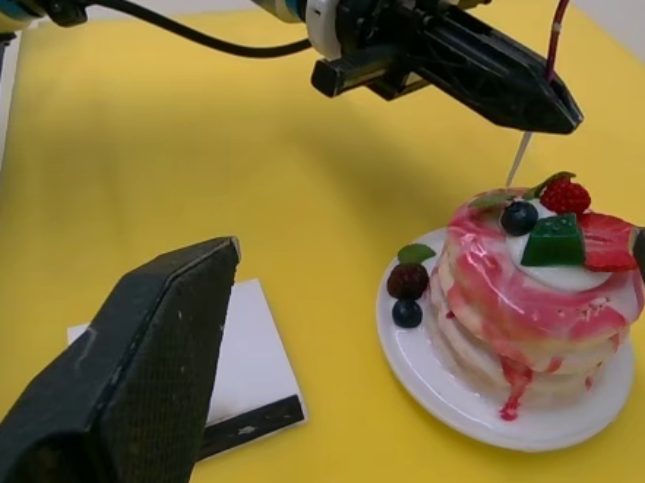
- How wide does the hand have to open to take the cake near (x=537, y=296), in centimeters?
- About 7.9cm.
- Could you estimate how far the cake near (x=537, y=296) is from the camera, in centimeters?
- Close to 19.8cm.
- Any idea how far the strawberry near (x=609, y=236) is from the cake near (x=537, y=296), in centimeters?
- approx 3.5cm
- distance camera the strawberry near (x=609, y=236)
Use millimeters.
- 206mm or so.
